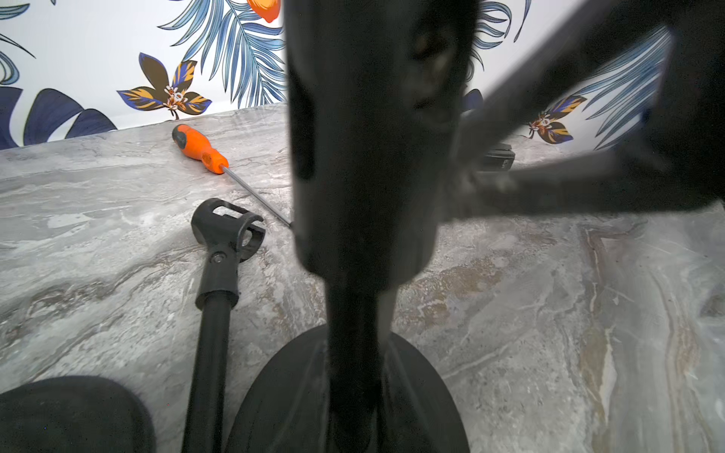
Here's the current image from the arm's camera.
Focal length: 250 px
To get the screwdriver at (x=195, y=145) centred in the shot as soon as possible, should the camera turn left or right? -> left
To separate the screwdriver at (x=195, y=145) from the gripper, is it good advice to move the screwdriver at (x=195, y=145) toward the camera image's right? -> no
